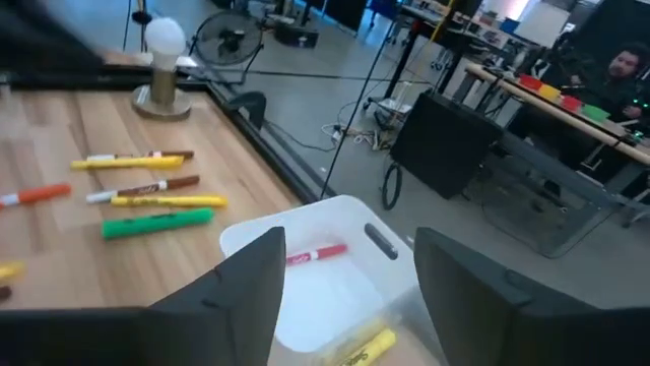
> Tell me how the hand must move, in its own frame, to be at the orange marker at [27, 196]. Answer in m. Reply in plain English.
In the end effector's own frame, reaching the orange marker at [27, 196] takes a move of 0.331 m left, 0.080 m down and 0.233 m forward.
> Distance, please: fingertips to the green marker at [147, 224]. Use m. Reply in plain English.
From the end effector fingertips to the green marker at [147, 224] it is 0.338 m.
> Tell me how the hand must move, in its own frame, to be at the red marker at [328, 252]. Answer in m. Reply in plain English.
In the gripper's frame, the offset from the fingertips to the red marker at [328, 252] is 0.003 m left, 0.179 m down and 0.280 m forward.
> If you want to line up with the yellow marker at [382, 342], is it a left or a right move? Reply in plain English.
With respect to the fingers, the yellow marker at [382, 342] is located on the right.
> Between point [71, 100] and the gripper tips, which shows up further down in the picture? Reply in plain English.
The gripper tips are further down in the picture.
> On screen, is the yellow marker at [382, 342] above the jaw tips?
Nope.
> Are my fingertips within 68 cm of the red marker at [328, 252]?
yep
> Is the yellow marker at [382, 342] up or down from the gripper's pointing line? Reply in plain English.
In gripper coordinates, the vertical direction toward the yellow marker at [382, 342] is down.
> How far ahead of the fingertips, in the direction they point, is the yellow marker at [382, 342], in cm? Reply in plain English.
Depth-wise, along the approach, the yellow marker at [382, 342] lies in front of the fingers by 17.3 cm.
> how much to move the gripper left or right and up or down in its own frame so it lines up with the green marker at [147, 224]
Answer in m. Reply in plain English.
To center the green marker at [147, 224] on the tool axis, the gripper moves 0.210 m left and 0.116 m down.
